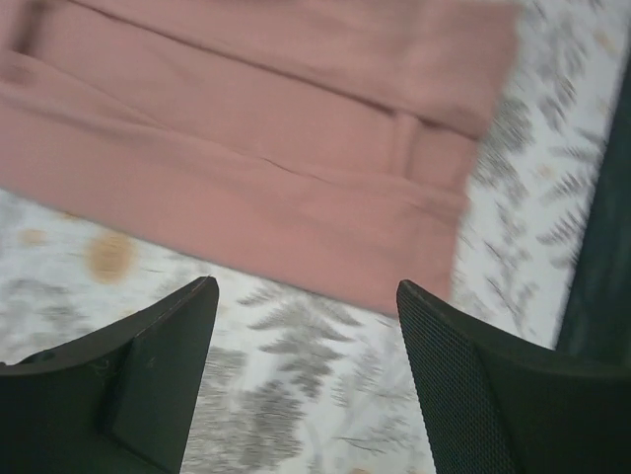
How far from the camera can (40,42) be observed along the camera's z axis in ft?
1.101

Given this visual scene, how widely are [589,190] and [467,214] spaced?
0.314 feet

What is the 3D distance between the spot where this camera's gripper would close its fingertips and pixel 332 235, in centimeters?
14.8

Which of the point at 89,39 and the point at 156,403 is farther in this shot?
the point at 89,39

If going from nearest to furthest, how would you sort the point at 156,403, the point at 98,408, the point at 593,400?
the point at 593,400
the point at 98,408
the point at 156,403

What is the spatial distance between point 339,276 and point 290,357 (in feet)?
0.228

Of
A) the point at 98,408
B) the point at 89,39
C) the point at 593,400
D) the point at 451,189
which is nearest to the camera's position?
the point at 593,400

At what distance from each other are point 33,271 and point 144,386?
0.910 ft

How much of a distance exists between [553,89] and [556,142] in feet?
0.150

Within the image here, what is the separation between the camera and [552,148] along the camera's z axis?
30.0 cm

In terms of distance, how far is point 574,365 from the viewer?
6.8 cm

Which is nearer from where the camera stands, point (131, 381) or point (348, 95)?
point (131, 381)

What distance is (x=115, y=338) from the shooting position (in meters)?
0.087

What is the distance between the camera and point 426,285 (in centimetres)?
28.5

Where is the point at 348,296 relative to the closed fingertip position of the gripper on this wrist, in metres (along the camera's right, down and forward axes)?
(0.032, 0.023, 0.137)

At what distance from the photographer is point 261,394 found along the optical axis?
0.277 metres

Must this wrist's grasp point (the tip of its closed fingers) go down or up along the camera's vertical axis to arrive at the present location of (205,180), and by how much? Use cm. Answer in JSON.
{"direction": "up", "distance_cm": 6.6}

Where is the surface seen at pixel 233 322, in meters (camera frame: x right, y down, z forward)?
(-0.055, 0.060, 0.286)

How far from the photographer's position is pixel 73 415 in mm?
61

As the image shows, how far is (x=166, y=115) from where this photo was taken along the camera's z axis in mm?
318

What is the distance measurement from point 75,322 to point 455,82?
1.159ft

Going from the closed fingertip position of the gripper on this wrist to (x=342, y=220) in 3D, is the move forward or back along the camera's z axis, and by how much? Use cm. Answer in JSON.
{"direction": "forward", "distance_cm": 14.7}

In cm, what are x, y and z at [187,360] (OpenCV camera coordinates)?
(-3.6, 3.6, 11.7)

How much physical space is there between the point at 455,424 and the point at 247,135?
26.9cm

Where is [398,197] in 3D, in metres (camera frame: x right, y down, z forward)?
(0.070, -0.033, 0.298)

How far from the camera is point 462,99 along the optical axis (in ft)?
1.016
